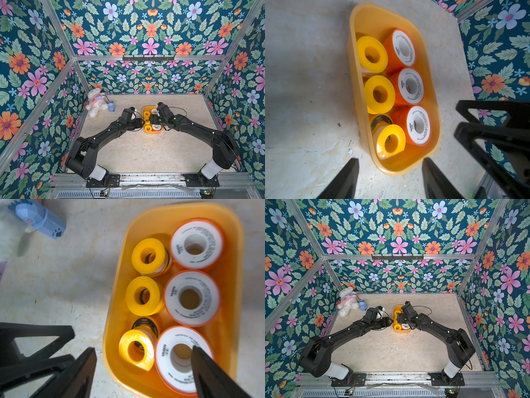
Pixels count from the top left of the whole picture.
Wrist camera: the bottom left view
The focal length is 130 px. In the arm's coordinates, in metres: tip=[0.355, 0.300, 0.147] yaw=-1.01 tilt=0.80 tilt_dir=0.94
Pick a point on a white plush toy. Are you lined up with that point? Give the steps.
White plush toy: at (1, 229)
Going straight down, the gripper lands at: (160, 339)
Offset right in the picture ≈ -0.341 m
Offset up in the picture ≈ 0.202 m
Picture right, in the arm's axes = (cos(yaw), sin(yaw)) = (cos(-1.01), sin(-1.01)) = (0.532, -0.847)
Picture up, in the arm's axes = (-sin(yaw), cos(yaw)) = (0.847, 0.532)
Move = offset right × picture right + offset up × picture up = -0.341 × (0.532, -0.847) + 0.202 × (0.847, 0.532) = (-0.010, 0.396) m
New position = tip + move = (0.355, 0.300) + (-0.010, 0.396) = (0.345, 0.696) m
Distance to move = √((-0.010)² + 0.396²) = 0.396 m
Lined up (within 0.02 m)? 0.396 ≥ 0.02, so no
